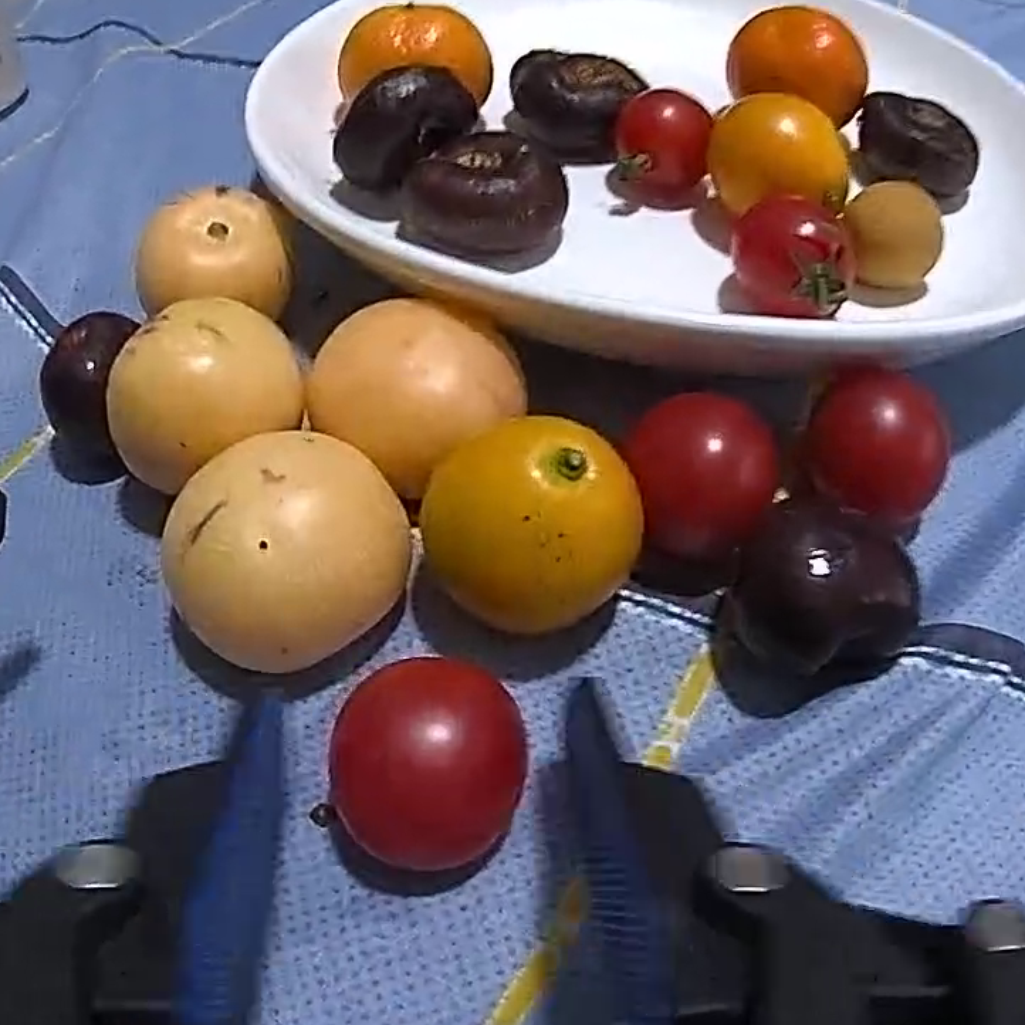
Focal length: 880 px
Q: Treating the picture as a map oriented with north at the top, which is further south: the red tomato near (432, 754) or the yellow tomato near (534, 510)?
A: the red tomato
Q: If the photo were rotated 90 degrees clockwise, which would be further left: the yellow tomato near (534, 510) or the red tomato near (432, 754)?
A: the red tomato
